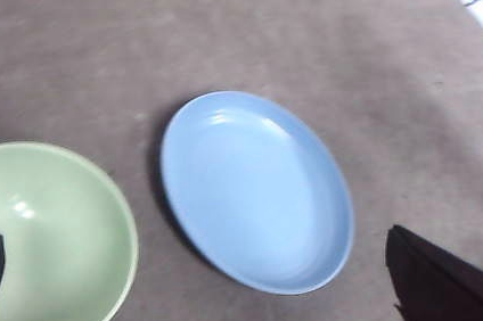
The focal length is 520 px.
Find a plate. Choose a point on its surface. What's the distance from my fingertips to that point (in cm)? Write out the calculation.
Where the fingertips would meet: pixel (201, 243), depth ≈ 12.3 cm
Plate: pixel (259, 190), depth ≈ 49.0 cm
Forward = object depth - fingertip depth = 49.0 - 12.3 = 36.7 cm
Right of the fingertips ≈ 5.7 cm
Down from the fingertips ≈ 3.9 cm
Distance = sqrt(forward^2 + right^2 + down^2) = sqrt(36.7^2 + 5.7^2 + 3.9^2) = 37.3 cm
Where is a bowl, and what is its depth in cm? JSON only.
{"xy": [21, 246], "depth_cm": 36.4}
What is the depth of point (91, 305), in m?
0.339
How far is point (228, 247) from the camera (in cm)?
43.3
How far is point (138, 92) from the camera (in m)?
0.494
